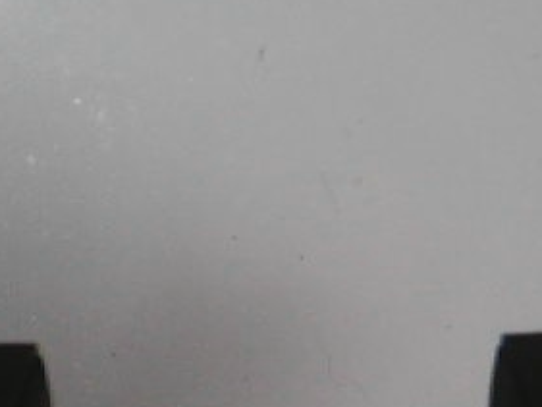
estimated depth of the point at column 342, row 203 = 34.5 cm
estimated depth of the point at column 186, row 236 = 33.6 cm
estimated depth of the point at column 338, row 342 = 32.9 cm
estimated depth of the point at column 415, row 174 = 35.1 cm
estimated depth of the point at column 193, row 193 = 34.1 cm
